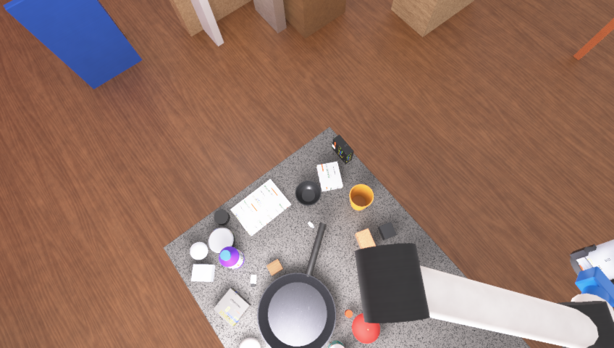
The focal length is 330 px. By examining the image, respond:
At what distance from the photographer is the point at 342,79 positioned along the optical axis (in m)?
2.19

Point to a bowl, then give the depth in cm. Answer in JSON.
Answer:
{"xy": [308, 193], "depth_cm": 117.9}

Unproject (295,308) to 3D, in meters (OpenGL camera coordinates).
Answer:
(-0.035, -0.424, -1.054)

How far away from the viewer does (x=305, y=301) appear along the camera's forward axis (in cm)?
106.1

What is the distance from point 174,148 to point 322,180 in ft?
4.16

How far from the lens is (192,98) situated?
218.6 cm

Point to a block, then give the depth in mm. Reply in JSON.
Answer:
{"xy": [387, 230], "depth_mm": 1096}

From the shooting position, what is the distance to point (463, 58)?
7.265 feet

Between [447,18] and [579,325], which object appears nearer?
[579,325]

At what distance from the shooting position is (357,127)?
2.07m

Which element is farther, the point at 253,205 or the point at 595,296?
the point at 253,205

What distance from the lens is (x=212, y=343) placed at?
5.565 feet

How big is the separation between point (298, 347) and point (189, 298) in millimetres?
977

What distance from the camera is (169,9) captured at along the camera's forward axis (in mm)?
2449

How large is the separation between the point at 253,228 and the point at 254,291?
201 millimetres

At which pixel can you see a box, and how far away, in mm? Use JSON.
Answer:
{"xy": [342, 149], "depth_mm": 1146}

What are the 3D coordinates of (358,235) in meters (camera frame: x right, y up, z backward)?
(0.165, -0.201, -1.083)

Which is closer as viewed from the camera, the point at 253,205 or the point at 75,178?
the point at 253,205

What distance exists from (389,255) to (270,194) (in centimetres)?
81.4

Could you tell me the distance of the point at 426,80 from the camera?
2.17 metres
